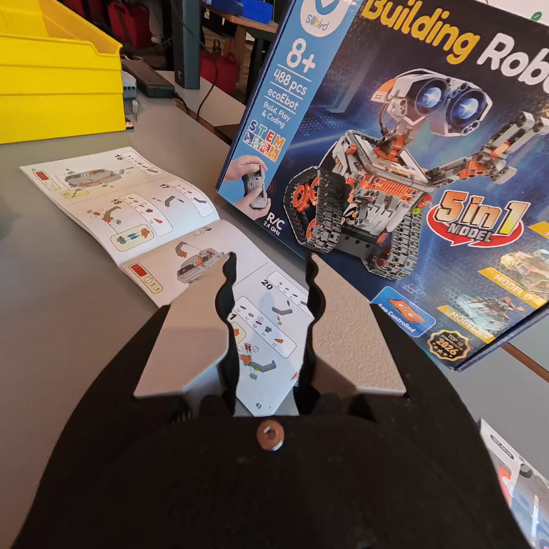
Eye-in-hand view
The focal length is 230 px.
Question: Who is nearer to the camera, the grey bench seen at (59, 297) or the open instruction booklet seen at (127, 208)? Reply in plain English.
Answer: Between the grey bench seen at (59, 297) and the open instruction booklet seen at (127, 208), the one more in the foreground is the grey bench.

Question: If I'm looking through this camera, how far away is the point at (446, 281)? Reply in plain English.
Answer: The photo places the point at (446, 281) at a depth of 19.9 cm.

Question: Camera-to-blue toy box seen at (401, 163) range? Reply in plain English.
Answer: Measured from the camera, the blue toy box seen at (401, 163) is 19.4 cm away.

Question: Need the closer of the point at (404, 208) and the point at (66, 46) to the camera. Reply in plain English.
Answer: Measured from the camera, the closer of the point at (404, 208) and the point at (66, 46) is the point at (404, 208).

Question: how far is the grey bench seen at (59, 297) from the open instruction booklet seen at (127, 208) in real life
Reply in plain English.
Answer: The grey bench seen at (59, 297) lies at a distance from the open instruction booklet seen at (127, 208) of about 10.2 cm.

